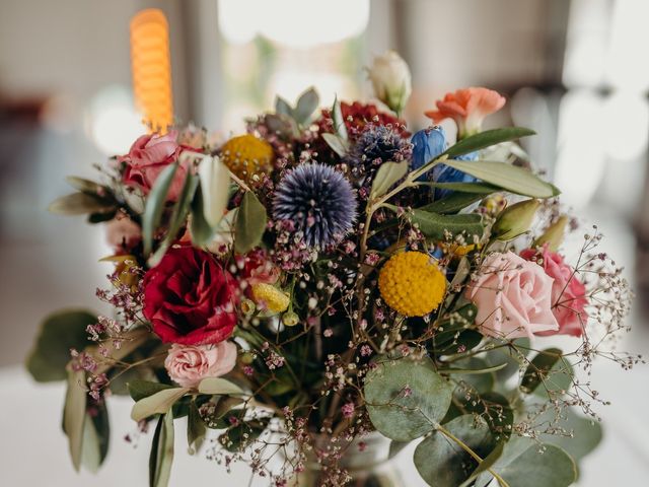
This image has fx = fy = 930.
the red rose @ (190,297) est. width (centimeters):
5.3
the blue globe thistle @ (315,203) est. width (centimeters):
4.3
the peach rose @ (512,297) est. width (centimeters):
4.8
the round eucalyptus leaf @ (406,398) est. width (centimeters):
4.6
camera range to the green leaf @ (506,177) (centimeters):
46.9
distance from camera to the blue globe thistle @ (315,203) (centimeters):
47.2
